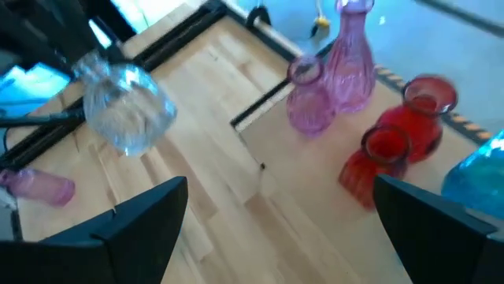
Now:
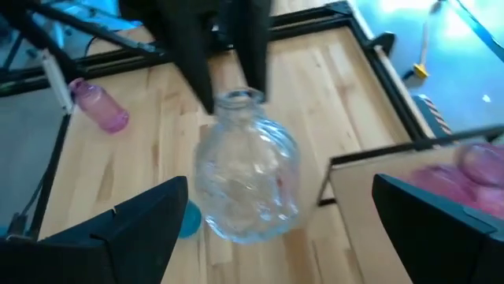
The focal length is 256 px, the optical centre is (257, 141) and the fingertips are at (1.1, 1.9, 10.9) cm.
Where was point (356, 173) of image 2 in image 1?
[262, 124]
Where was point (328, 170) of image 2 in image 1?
[237, 134]
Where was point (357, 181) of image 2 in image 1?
[267, 131]
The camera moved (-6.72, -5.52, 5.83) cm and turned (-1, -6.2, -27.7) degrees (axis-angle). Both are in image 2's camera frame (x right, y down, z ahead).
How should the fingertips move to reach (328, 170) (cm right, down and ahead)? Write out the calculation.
Match in image 1: (237, 134)
Lens distortion: small
Corrected for the turn = (237, 134) rotated by (1, 6.2, 27.7) degrees = (270, 128)
Shift in x = 270 − 328 = -58 px
Pixels from centre = 270 − 257 = 13 px
Depth = (focal length × move right − pixels from centre × move ahead) / shift = (256 × (-6.72) − 13 × 5.83) / (-58) = (-1720.32 − 75.79) / (-58) = -1796.11 / (-58) = 31.0 cm
Right of the camera = (x − centre x) × depth / focal length = (328 − 257) × 31.0 / 256 = 8.6 cm
Down from the camera = (y − centre y) × depth / focal length = (170 − 141) × 31.0 / 256 = 3.5 cm
From the fingertips = (right, down, depth) − fingertips = (8.6, 3.5, 31.0) − (1.1, 1.9, 10.9) = (7.5, 1.6, 20.1) cm
Between the fingers? no
